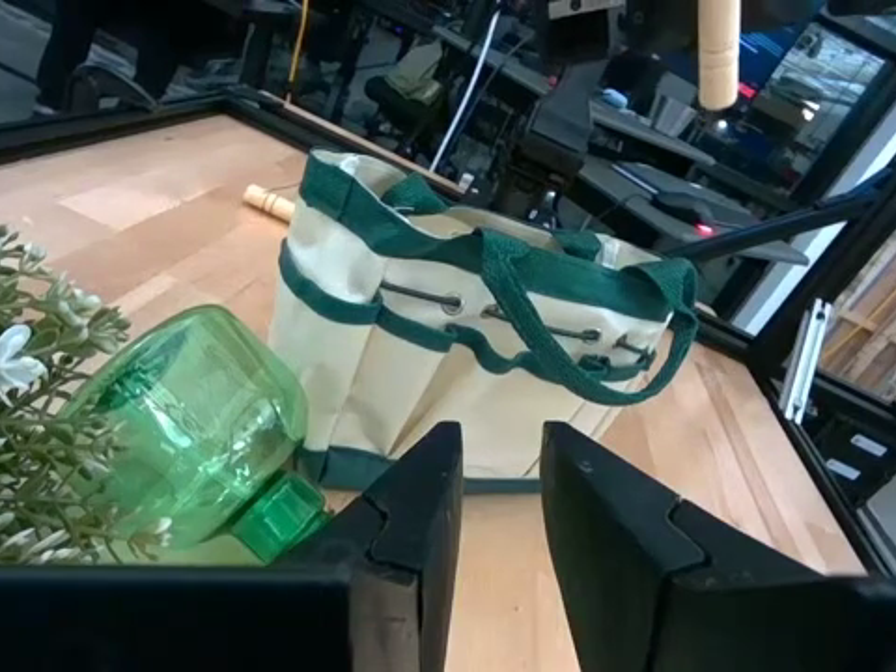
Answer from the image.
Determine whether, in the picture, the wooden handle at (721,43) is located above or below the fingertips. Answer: In the picture, the wooden handle at (721,43) is above the fingertips.
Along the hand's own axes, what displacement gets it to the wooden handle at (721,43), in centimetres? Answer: Move the gripper 11.9 centimetres right, 9.1 centimetres up and 21.3 centimetres forward.
